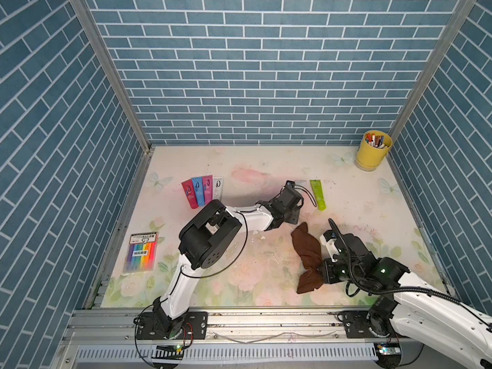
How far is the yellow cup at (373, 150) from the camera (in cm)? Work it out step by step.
Endpoints: (366, 171), (380, 130)
Actual size ≈ 18.6 cm
Size in pixels = sqrt((380 - 366)^2 + (171 - 130)^2) = 43 px
Focal length ≈ 250 px
Distance from the camera = focal length * actual size / size in pixels = 250 * 18.6 / 43 = 108.1 cm
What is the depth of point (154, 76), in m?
0.987
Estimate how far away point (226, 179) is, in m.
1.104
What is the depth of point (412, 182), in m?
1.100
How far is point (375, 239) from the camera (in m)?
0.936
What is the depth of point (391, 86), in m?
1.031
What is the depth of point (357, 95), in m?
1.059
